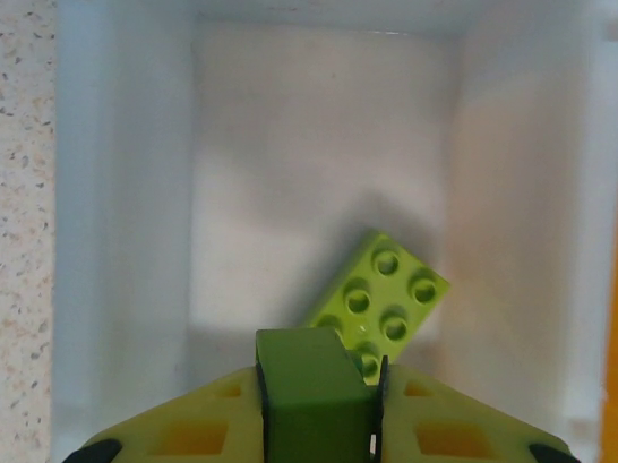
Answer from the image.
Q1. What's the depth to pixel (232, 388)? (Unit: m)
A1. 0.080

Q2. What's the z-distance of pixel (398, 58) from the camera? (Unit: m)
A2. 0.166

Q3. Tell me the distance from the viewpoint to pixel (70, 236). (Unit: m)
A3. 0.101

Q4. Say whether pixel (436, 311) sits closer to the lens than pixel (366, 399) does. Answer yes or no.
A4. no

Q5. Could you estimate how far pixel (165, 307) is from the camera? (Unit: m)
A5. 0.153

